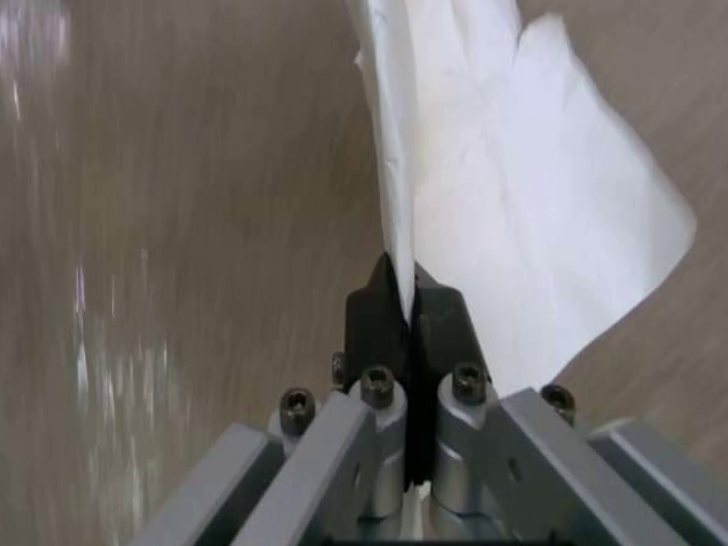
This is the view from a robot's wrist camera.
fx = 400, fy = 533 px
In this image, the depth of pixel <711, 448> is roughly 17 centimeters.
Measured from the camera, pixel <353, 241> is 21 centimeters away.
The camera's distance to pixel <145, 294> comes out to 19 centimeters.
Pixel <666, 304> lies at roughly 20 centimeters from the camera.
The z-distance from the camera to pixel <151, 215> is 20 centimeters.
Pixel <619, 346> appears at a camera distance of 19 centimeters.
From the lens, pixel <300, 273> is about 20 centimeters away.
